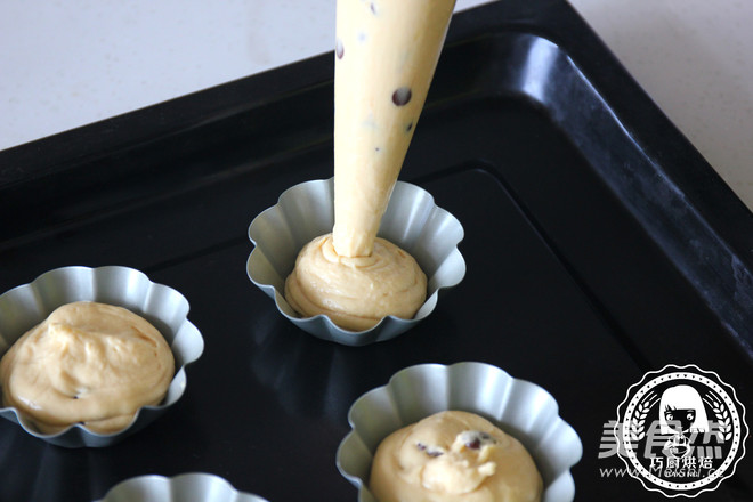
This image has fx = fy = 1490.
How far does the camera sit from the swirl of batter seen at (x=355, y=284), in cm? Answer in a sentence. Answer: The swirl of batter seen at (x=355, y=284) is at a depth of 50 cm.
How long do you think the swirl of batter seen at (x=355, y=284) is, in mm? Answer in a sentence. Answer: The span of the swirl of batter seen at (x=355, y=284) along its longest direction is 47 mm.
